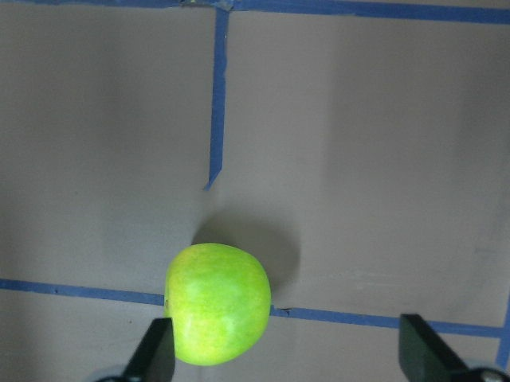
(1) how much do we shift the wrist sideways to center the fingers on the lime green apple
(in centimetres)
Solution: Left by 3.7 centimetres
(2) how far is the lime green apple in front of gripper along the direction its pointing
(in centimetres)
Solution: 7.1 centimetres
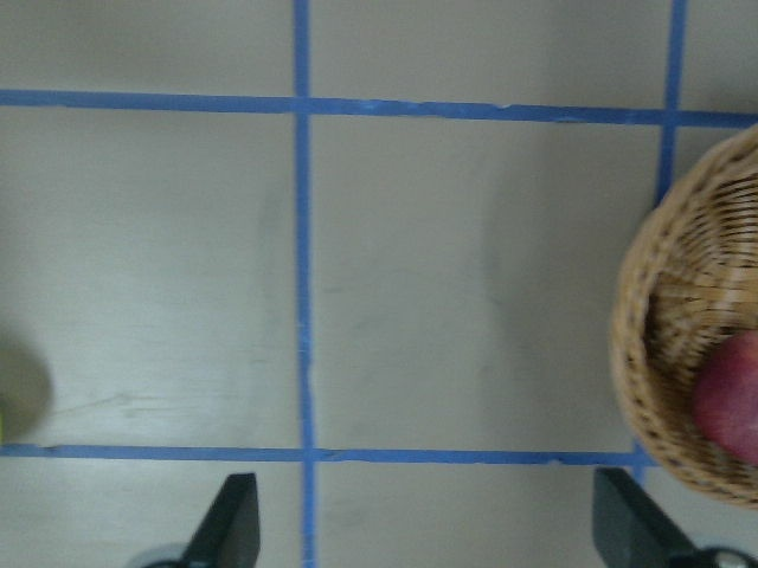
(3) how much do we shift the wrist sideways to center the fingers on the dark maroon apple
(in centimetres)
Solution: Right by 19.0 centimetres
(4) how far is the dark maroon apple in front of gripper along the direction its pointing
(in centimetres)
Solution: 16.1 centimetres
